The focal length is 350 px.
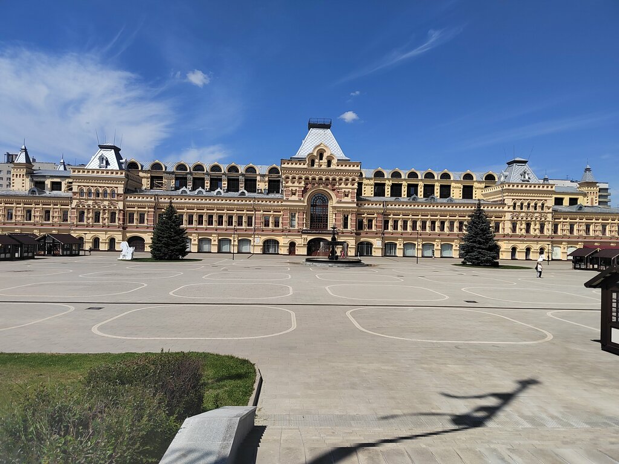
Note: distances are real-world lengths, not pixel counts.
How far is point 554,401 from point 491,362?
2.19 metres

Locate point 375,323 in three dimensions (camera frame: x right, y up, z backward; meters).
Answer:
(2.49, -3.45, -13.10)

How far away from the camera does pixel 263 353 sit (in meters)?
9.43

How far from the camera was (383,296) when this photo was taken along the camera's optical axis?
19.4 metres

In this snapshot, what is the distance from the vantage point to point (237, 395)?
21.4 ft

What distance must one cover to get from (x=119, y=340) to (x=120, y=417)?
24.2ft

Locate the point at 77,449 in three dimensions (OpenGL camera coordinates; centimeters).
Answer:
(-219, -205, -328)

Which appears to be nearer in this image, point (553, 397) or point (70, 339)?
point (553, 397)

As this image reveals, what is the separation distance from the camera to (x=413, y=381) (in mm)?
7789

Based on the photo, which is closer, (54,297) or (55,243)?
(54,297)

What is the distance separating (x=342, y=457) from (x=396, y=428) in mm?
1507

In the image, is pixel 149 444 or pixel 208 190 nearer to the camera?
pixel 149 444

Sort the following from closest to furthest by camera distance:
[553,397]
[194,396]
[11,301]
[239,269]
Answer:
1. [194,396]
2. [553,397]
3. [11,301]
4. [239,269]

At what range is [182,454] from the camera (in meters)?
3.50

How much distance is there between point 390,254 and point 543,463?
187ft

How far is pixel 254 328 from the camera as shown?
1195 centimetres

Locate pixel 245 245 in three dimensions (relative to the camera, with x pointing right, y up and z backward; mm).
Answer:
(-10867, -2296, -58719)

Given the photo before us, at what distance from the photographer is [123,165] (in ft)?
195

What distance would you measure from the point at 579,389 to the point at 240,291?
15.7 metres

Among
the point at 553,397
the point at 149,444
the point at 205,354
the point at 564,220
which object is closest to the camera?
the point at 149,444

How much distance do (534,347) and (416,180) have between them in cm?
5953

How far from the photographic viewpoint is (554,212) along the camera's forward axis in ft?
201

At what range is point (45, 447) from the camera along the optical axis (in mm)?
3193
